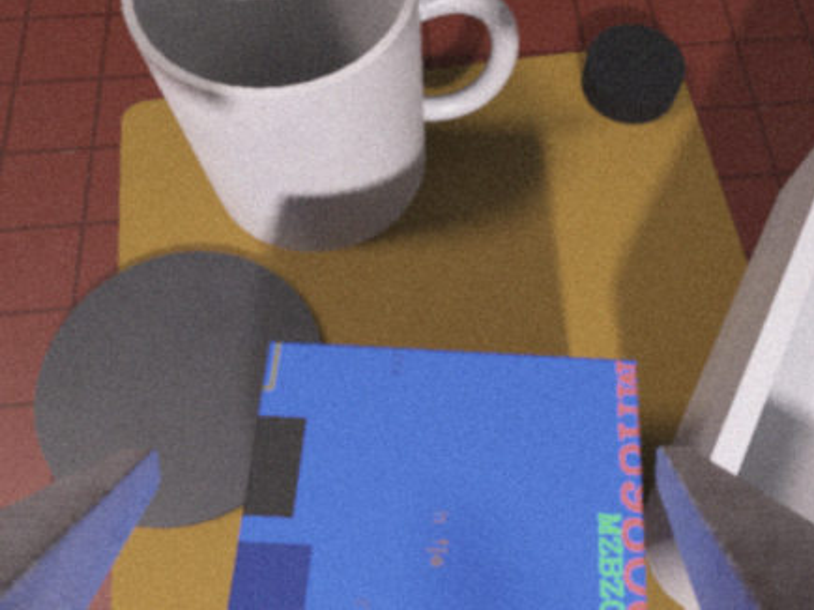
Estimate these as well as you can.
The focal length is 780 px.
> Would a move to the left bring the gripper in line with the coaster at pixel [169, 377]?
Yes.
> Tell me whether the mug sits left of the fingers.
Yes.
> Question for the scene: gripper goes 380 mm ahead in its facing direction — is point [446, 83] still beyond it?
No.
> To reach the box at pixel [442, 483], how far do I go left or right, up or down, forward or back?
It's 2 mm to the right, 44 mm down and 66 mm forward.
